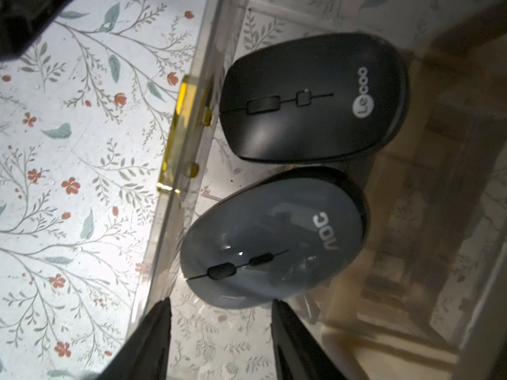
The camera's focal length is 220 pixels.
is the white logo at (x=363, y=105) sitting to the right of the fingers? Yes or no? Yes.
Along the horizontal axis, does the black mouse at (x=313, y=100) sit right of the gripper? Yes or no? Yes.
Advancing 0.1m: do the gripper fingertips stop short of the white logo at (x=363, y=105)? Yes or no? No.
